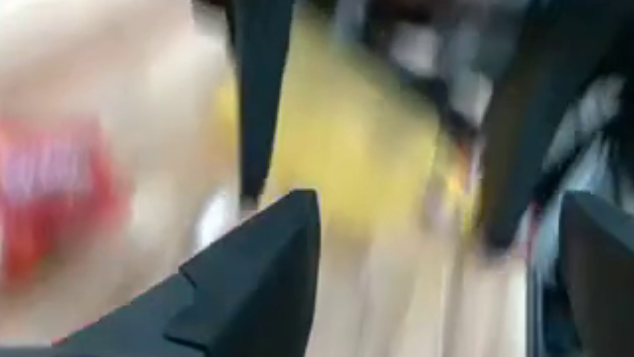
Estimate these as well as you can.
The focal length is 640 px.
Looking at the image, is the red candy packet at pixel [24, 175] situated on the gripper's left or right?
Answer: left
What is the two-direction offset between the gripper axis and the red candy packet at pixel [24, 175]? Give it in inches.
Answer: left by 8.5, then down by 4.0
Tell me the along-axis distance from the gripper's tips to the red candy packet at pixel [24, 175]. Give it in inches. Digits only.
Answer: 9.0
